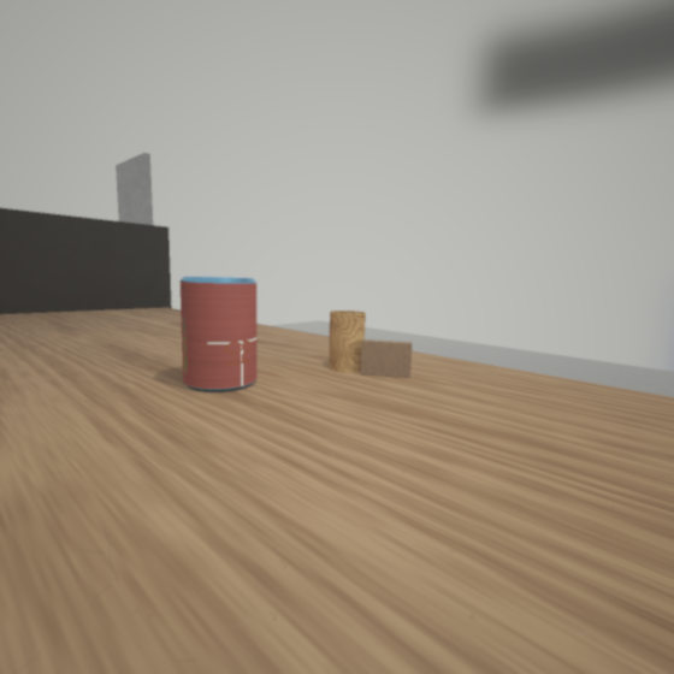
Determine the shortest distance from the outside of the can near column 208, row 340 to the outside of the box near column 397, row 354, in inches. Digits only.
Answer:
4.8
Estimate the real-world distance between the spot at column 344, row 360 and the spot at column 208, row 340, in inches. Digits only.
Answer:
6.5
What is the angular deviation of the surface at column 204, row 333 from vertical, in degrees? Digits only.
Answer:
0
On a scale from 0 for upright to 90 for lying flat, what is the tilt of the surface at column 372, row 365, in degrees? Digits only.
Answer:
0
